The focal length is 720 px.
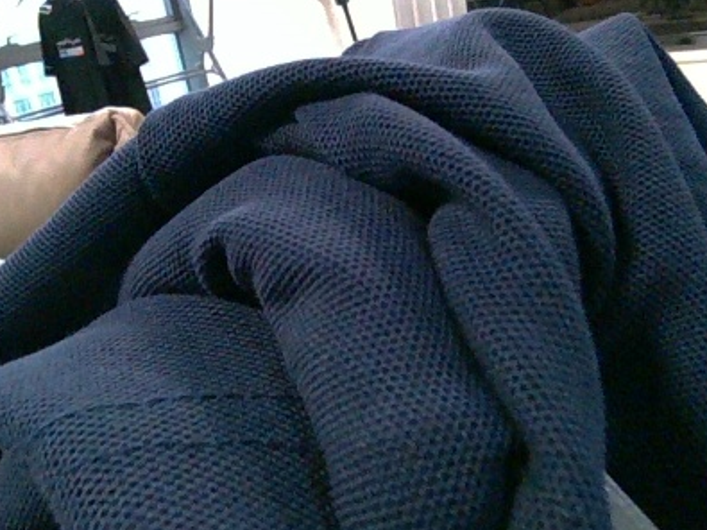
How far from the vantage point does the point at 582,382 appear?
63 mm

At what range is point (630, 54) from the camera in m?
0.114

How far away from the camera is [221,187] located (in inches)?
3.23

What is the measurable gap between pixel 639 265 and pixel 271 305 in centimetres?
4.6

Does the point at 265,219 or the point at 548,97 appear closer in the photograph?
the point at 265,219

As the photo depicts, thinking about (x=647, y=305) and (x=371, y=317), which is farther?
(x=647, y=305)

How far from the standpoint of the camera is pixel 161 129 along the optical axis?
85 millimetres

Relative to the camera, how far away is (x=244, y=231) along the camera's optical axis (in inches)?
2.79

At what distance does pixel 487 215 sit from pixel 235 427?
0.030 metres

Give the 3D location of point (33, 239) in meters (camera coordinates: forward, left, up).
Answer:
(0.092, 0.042, 0.003)

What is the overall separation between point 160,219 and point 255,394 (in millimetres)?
33

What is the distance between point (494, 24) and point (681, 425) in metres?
0.058

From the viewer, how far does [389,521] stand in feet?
0.190

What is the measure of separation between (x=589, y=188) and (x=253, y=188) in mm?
38

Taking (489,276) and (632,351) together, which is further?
(632,351)

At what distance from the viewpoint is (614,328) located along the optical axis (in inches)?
3.58

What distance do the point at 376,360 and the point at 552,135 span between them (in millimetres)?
36

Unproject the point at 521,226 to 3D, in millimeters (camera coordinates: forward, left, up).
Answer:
(67, -16, 4)

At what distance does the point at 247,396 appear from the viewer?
0.065m

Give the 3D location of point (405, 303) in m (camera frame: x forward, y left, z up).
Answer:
(0.065, -0.005, -0.003)

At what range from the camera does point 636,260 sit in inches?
3.44
